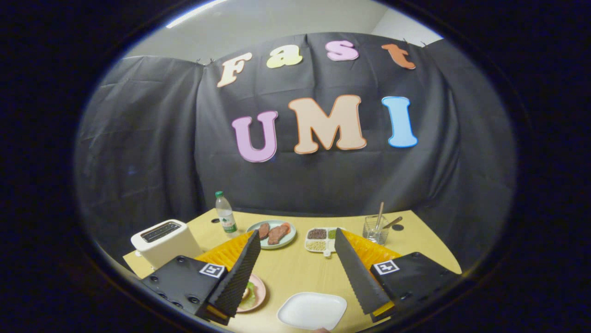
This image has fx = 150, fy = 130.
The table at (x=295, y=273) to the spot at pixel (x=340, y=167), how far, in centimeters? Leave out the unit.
52.3

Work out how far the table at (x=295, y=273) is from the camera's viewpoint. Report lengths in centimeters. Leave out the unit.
35.1

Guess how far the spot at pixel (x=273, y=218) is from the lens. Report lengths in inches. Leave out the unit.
28.2

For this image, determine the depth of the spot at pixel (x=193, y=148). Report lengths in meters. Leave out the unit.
0.887

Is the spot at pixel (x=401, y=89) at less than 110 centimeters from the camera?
Yes.

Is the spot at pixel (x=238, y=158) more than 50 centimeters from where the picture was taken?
Yes.

